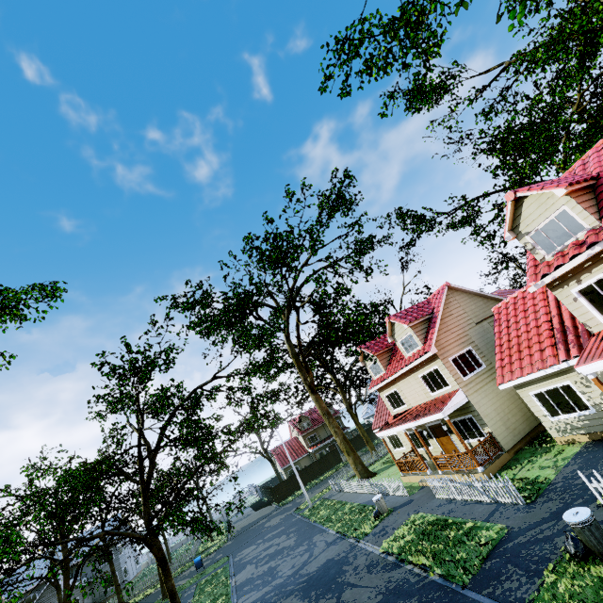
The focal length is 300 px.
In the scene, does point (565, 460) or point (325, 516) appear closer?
point (565, 460)

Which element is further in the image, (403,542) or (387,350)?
(387,350)

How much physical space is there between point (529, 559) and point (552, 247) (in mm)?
9892

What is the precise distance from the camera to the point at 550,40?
15.0m

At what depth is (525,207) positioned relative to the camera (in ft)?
36.6

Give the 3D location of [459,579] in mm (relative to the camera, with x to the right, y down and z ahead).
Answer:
(4981, 8787, 9516)

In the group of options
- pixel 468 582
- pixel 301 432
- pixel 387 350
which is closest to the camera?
pixel 468 582

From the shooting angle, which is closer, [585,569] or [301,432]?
[585,569]

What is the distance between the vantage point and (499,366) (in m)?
15.1

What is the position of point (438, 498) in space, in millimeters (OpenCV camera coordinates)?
(7076, 10189, 15562)

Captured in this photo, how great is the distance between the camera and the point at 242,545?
3045 cm

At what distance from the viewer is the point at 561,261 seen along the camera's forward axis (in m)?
10.3

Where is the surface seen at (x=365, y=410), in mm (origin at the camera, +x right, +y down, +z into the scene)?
(14555, 24905, 69000)

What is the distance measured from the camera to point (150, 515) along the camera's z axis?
14.1 metres

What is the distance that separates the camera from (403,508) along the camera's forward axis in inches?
663

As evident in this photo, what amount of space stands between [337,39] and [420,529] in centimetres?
2065

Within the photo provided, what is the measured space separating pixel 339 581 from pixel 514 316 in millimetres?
15072

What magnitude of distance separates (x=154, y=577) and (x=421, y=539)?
131ft

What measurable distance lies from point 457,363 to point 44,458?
21.3 meters

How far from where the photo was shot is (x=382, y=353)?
898 inches

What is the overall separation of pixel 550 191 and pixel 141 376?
16.4 m

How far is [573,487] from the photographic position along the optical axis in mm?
10430

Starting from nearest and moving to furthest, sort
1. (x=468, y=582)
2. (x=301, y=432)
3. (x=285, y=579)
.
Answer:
1. (x=468, y=582)
2. (x=285, y=579)
3. (x=301, y=432)
